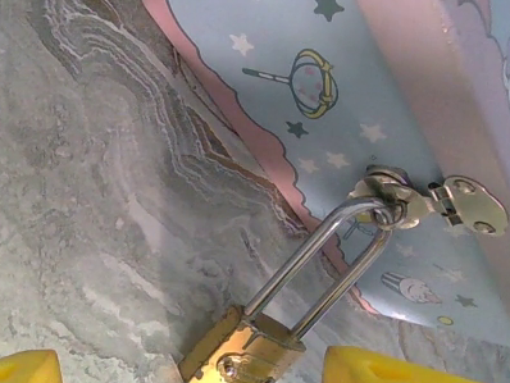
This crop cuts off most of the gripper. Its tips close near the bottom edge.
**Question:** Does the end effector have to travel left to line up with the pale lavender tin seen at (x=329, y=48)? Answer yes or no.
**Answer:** no

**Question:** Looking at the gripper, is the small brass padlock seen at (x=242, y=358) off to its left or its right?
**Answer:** right

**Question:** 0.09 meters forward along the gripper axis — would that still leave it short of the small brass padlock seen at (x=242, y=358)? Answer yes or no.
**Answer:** no

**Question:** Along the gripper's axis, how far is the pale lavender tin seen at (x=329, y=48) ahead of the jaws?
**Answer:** 43 millimeters

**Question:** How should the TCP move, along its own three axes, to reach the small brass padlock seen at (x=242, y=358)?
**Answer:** right 15 millimeters; down 30 millimeters; forward 36 millimeters

